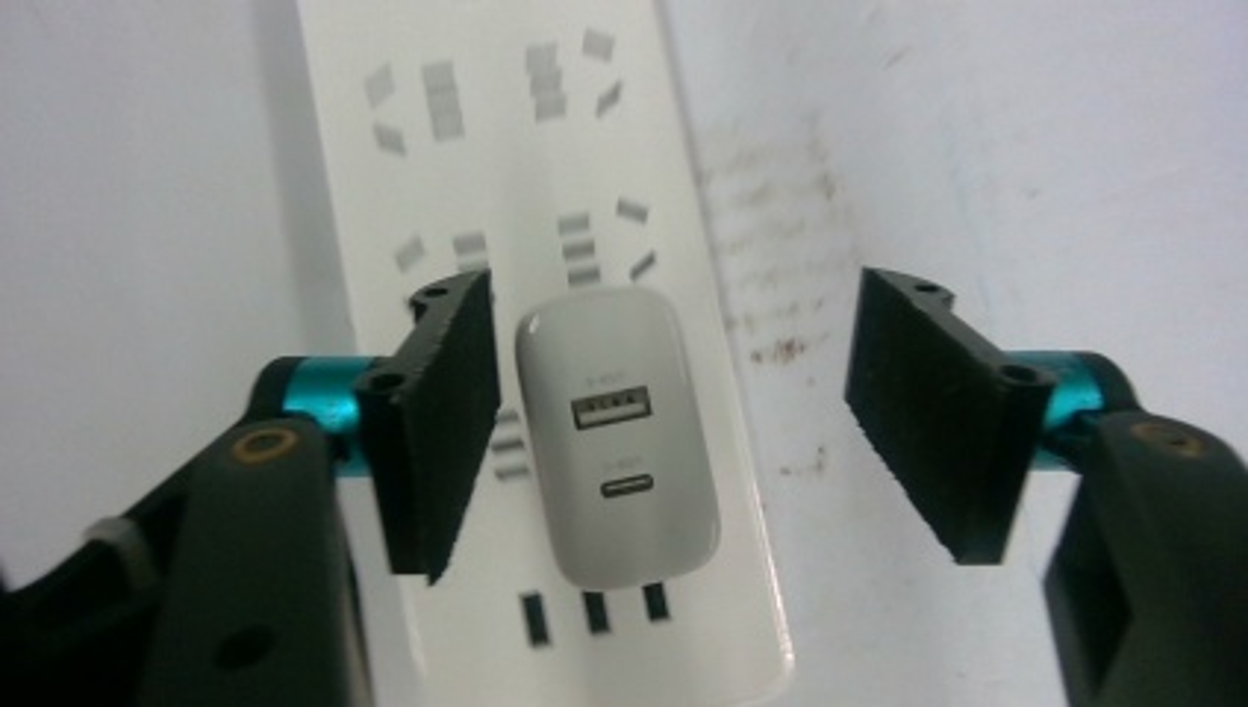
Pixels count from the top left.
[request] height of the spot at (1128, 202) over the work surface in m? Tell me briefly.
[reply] The spot at (1128, 202) is 0.000 m above the work surface.
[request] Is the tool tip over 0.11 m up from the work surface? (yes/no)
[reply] no
